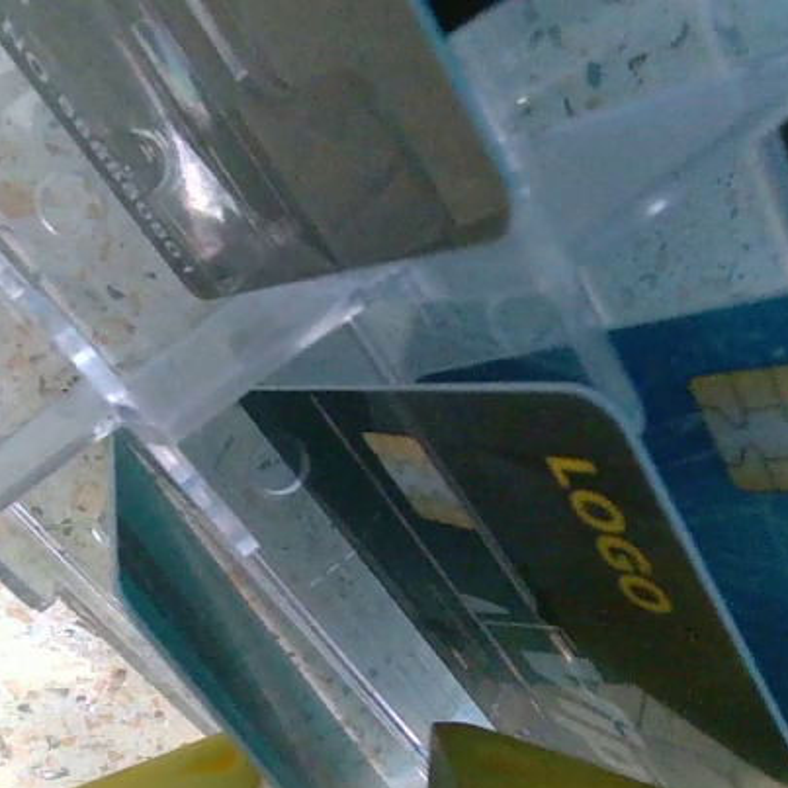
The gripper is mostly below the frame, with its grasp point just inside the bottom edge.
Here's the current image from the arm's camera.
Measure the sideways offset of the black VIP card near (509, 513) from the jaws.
Right: 12mm

